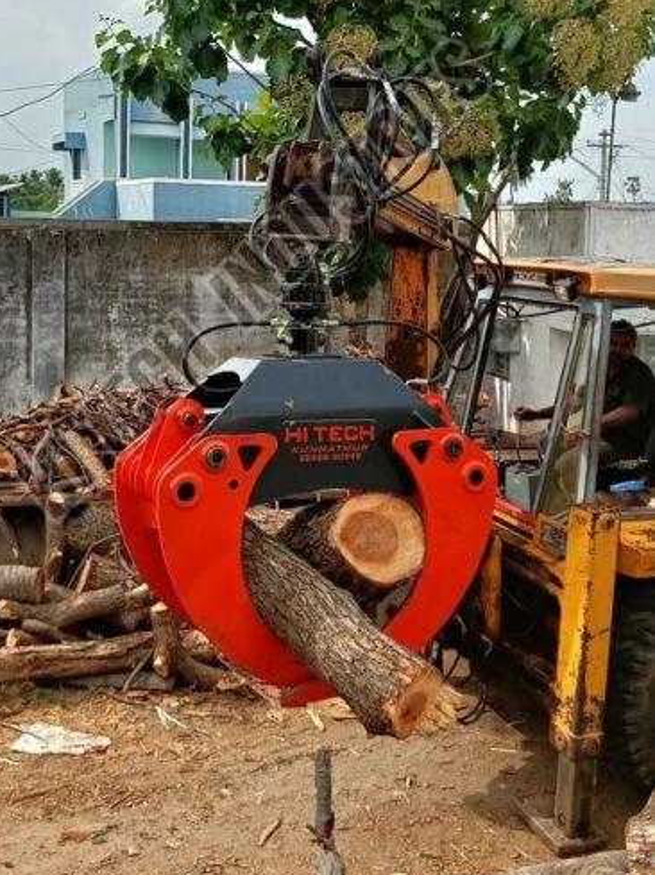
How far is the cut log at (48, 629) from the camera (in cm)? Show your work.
Endpoints: (22, 622), (67, 638)
True span ≈ 26.3 cm
Span in the image = √((67 - 22)² + (638 - 622)²) = 48 px
Focal length ≈ 1090 px
Depth = focal length · true span / span in the image = 1090 · 26.3 / 48 = 597.2 cm
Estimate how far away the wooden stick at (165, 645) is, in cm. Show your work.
Endpoints: (162, 603), (166, 679)
True span ≈ 40.0 cm
Span in the image = √((166 - 162)² + (679 - 603)²) = 76 px
Depth = focal length · true span / span in the image = 1090 · 40.0 / 76 = 573.7 cm
